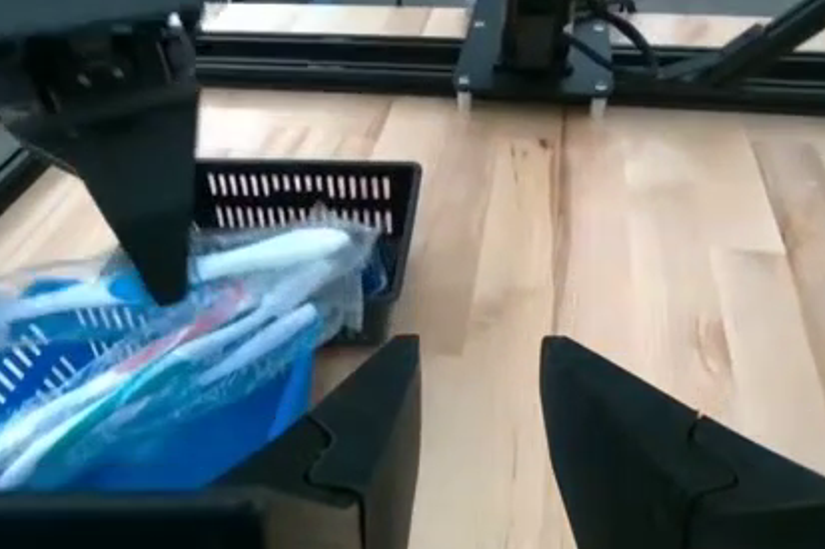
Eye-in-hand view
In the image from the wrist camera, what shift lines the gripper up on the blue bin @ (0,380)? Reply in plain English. Roughly 205 mm to the left and 98 mm down.
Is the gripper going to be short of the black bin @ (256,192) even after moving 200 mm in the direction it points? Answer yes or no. yes
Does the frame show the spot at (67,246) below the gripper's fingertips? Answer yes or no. No.
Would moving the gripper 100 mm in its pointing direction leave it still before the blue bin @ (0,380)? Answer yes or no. yes
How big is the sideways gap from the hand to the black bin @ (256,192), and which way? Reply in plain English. My estimate is 116 mm to the left.
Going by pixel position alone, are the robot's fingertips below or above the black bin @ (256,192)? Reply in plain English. In the frame, the robot's fingertips are below the black bin @ (256,192).
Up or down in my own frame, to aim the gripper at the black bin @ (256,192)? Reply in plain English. For pointing at the black bin @ (256,192), the required vertical shift in the gripper's frame is down.
